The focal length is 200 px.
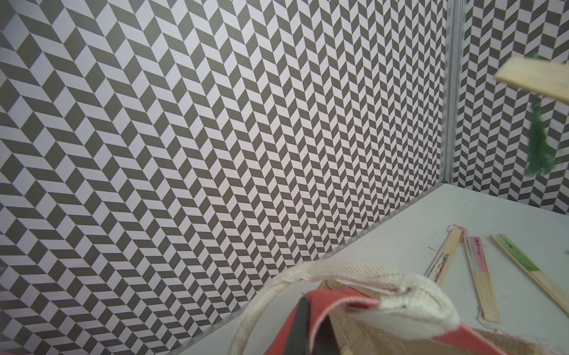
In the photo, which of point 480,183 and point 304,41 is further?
point 480,183

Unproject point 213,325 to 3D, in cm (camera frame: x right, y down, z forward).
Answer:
(-21.8, 31.9, 49.6)

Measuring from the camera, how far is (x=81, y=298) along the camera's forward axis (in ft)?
1.179

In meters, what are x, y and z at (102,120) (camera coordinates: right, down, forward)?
(-0.309, -0.101, 0.309)

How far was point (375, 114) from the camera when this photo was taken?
0.553m

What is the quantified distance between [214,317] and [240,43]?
0.576 meters

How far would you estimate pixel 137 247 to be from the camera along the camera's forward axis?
0.378m

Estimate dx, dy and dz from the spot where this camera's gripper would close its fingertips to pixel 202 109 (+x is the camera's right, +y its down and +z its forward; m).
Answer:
(-0.181, -0.189, 0.271)

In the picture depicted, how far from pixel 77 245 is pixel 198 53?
1.211ft

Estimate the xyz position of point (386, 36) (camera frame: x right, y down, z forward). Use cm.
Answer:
(21.7, -36.3, 50.0)

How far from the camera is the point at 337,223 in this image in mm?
599

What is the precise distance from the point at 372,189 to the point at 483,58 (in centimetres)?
46.5

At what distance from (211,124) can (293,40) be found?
0.760 feet

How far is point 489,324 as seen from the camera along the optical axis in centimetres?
35.0

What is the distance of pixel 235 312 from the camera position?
1.677 ft

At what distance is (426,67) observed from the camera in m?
0.592

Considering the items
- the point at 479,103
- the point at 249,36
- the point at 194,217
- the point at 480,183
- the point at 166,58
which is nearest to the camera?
the point at 166,58

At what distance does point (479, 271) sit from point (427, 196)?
0.307m

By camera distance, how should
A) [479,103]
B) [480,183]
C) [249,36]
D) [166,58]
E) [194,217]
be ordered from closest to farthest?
[166,58] < [249,36] < [194,217] < [479,103] < [480,183]

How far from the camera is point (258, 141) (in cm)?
42.9

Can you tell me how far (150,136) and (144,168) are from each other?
54 millimetres

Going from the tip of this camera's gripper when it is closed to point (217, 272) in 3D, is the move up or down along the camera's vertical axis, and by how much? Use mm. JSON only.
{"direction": "down", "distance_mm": 134}

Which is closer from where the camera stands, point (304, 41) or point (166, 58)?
point (166, 58)

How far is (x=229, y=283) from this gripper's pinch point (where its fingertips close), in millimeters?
460

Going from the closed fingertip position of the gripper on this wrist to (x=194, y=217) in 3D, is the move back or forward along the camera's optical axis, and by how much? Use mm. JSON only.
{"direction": "forward", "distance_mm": 315}

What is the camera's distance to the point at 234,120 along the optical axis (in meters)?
0.396

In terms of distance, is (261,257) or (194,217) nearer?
(194,217)
